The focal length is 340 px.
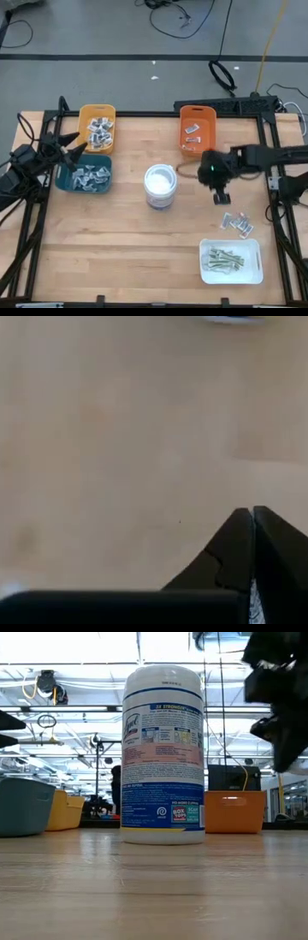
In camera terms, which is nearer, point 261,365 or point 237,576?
point 237,576

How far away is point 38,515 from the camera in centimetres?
21.8

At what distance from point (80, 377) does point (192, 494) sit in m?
0.098

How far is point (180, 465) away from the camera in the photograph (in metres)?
0.203

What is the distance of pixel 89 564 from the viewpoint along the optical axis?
0.695 ft

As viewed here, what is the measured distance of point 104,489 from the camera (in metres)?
0.211

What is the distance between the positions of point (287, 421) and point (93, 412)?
0.116m

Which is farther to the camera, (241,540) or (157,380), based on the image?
(157,380)

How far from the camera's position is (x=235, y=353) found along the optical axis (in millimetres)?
198

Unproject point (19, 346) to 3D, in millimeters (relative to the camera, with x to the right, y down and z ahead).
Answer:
(-80, -76, 223)

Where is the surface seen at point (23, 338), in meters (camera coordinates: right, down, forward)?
(-0.078, -0.080, 0.222)

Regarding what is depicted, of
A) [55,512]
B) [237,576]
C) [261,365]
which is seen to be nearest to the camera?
[237,576]

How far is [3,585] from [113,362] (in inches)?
5.81

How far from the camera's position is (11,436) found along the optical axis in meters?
0.222

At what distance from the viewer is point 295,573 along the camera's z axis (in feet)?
0.198

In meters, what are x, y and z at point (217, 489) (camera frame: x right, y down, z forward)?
(0.038, 0.012, 0.199)

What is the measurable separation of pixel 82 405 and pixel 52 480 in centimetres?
4.8

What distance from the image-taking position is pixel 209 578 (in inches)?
2.41

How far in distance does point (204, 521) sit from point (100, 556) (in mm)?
65

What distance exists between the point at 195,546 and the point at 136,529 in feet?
0.121

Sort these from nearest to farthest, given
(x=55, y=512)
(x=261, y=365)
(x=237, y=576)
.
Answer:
(x=237, y=576) < (x=261, y=365) < (x=55, y=512)

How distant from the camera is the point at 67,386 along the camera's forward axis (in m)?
0.217
